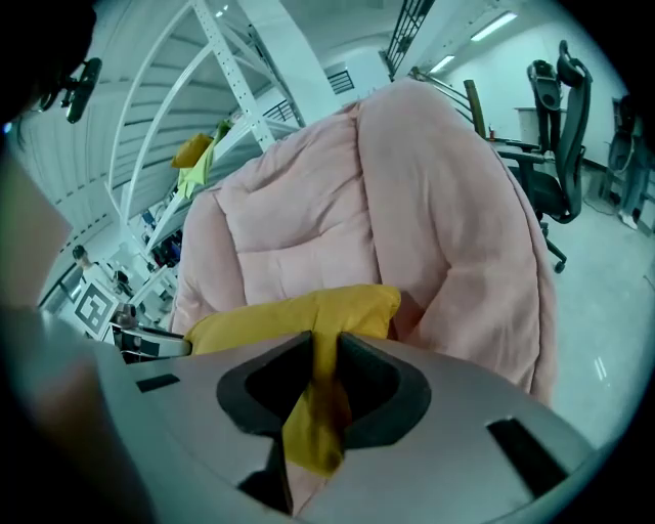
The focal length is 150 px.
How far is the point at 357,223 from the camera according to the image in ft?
0.828

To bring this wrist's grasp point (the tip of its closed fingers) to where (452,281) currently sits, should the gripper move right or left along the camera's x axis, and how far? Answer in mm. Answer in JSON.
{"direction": "right", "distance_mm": 116}

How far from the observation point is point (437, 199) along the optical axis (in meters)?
0.116

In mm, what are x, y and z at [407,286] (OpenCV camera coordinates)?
(98, 32, 174)

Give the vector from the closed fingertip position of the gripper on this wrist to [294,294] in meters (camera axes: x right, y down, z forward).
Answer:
(-0.064, 0.022, 0.216)

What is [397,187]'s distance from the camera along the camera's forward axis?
161mm

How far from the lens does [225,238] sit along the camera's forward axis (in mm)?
356

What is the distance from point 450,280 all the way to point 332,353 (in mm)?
118

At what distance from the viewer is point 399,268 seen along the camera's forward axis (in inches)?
7.16

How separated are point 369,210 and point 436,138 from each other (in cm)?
13.9

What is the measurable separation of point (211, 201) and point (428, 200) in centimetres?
48.9

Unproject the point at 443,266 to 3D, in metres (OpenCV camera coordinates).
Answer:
(0.110, 0.007, 0.126)

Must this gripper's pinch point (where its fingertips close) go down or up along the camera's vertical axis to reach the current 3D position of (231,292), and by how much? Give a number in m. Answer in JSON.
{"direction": "down", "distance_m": 0.029}

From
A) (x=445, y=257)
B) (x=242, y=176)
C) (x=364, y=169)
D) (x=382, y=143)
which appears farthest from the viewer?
(x=242, y=176)

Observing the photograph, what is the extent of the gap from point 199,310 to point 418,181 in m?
0.475

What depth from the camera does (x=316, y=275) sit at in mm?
298

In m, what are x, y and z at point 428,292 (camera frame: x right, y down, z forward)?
(0.110, 0.036, 0.150)

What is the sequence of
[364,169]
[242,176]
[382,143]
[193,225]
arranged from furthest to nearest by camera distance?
1. [193,225]
2. [242,176]
3. [364,169]
4. [382,143]

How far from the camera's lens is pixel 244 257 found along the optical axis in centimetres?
35.8

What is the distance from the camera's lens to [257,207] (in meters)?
0.298

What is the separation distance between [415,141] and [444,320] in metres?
0.181

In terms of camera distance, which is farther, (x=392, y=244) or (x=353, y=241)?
(x=353, y=241)

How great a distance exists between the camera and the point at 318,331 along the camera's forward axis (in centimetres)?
10.9

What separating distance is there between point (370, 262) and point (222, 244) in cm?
35.7

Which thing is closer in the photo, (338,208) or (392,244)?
(392,244)

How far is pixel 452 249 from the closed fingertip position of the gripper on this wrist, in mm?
130

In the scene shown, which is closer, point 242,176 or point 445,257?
point 445,257
